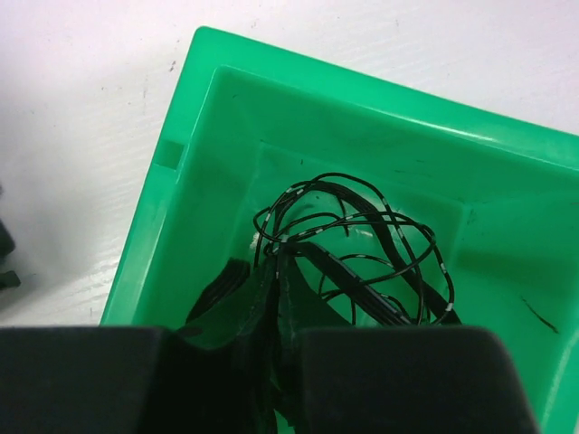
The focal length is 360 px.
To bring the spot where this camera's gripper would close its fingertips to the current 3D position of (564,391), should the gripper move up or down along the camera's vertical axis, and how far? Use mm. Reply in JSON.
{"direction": "down", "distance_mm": 24}

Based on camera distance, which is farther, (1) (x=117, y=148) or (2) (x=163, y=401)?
(1) (x=117, y=148)

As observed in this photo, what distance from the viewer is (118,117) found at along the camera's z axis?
0.174 metres

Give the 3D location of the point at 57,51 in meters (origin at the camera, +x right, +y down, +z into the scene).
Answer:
(-0.117, -0.084, 0.176)

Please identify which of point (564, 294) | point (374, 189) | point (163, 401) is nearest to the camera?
point (163, 401)

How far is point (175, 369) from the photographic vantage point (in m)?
0.033

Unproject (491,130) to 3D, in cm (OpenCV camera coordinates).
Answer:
(5.2, -2.3, 9.2)

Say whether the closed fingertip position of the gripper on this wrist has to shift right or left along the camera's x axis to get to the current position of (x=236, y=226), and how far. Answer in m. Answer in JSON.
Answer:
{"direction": "left", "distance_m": 0.020}

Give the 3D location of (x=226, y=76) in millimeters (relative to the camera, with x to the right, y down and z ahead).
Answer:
(-17, -37, 93)

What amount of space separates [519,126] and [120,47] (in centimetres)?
17.7

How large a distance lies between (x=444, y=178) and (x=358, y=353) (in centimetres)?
11.4

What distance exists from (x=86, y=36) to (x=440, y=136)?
0.582ft

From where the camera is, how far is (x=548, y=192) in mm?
101

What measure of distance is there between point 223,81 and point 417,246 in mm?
115

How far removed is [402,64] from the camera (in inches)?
6.68

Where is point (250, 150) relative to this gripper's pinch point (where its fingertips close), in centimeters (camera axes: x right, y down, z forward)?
(-1.2, -4.8, 0.1)

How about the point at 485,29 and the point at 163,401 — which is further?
the point at 485,29

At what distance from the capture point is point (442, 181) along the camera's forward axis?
0.446 feet

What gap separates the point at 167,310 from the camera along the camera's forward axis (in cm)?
10.8

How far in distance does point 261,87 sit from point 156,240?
1.92 inches

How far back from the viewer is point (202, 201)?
111 millimetres

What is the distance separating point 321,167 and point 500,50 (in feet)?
0.338

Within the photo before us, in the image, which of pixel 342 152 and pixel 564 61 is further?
pixel 564 61

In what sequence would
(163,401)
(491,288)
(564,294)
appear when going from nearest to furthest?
(163,401), (564,294), (491,288)

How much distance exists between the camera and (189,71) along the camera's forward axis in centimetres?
9.3

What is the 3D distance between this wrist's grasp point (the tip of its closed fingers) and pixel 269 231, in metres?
0.024

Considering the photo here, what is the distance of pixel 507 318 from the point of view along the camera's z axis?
0.352 feet
